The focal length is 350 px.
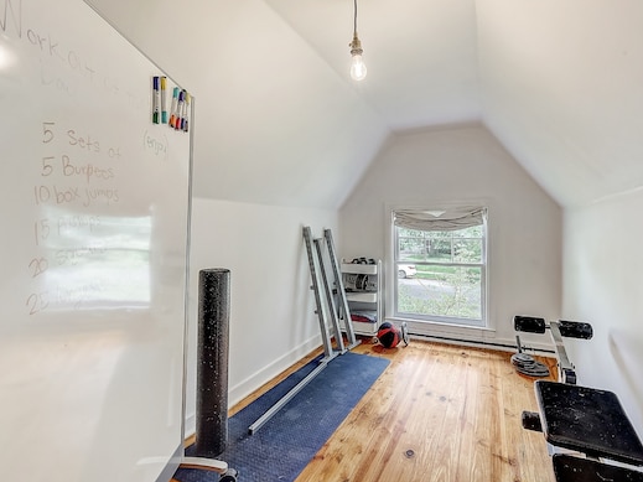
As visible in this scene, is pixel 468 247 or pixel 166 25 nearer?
pixel 166 25

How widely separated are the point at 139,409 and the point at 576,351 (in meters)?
3.09

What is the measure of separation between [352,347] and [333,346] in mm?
253

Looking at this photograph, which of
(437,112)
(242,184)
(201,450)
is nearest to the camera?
(201,450)

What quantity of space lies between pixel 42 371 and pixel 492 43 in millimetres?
2275

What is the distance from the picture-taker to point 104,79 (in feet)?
3.33

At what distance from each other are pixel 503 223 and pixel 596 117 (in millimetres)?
2555

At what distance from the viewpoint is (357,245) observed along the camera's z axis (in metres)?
4.43

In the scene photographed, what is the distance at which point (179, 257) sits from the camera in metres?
1.52

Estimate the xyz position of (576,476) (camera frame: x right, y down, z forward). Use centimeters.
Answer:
(74, 68, 101)

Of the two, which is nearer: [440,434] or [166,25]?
[166,25]

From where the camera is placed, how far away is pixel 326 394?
9.15 ft

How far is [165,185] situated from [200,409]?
4.43 ft

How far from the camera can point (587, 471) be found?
1.02 m

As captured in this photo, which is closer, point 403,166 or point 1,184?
point 1,184

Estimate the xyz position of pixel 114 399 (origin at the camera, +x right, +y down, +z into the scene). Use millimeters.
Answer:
(-632, 484, 1084)

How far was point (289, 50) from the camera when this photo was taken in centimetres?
200

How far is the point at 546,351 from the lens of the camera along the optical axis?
359cm

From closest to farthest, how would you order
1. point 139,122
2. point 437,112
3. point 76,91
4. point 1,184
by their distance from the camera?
point 1,184 → point 76,91 → point 139,122 → point 437,112

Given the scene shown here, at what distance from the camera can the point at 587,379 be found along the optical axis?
2293 mm

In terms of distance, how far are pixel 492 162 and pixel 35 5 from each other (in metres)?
3.90

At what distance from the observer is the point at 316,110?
2.63 meters

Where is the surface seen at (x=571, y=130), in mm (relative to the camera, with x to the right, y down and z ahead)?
(1249, -551, 1689)
